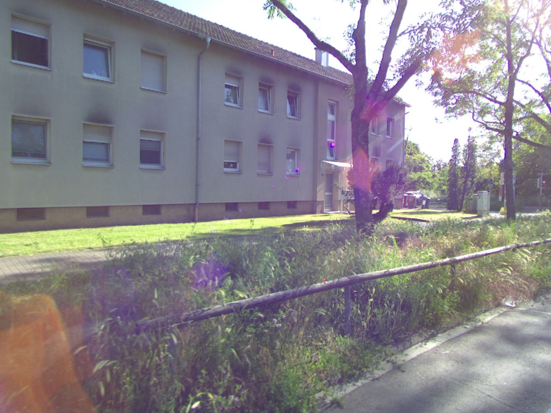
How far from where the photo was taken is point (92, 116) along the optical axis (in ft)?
41.5

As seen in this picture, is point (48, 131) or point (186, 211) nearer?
point (48, 131)

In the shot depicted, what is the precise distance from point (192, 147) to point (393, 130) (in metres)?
17.0

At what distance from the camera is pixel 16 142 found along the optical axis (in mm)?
11389

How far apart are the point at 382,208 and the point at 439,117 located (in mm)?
7161

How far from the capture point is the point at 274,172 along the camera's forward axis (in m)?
19.0

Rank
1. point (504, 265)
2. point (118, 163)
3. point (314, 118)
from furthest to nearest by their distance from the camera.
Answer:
1. point (314, 118)
2. point (118, 163)
3. point (504, 265)

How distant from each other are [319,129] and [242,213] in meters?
6.57

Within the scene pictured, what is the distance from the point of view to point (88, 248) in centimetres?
857

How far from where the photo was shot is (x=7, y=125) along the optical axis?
1093 centimetres

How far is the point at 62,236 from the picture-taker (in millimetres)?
9904

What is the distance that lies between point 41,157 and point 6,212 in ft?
6.12

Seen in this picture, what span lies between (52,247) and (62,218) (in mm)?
4352

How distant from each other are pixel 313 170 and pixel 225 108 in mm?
6501

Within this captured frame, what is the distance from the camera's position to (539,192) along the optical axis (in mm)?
49934

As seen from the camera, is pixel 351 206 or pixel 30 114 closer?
pixel 30 114

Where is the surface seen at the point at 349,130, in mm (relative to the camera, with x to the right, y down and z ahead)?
(4314, -4296, 23586)

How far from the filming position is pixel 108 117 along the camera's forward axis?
1305cm

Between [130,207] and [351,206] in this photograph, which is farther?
[351,206]

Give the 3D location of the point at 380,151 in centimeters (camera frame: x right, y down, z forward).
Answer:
(686, -349, 2635)

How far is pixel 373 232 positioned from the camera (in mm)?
7906

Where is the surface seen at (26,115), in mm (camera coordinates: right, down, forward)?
(-7381, -2598, 11444)

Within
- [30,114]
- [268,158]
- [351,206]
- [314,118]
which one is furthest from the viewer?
[351,206]
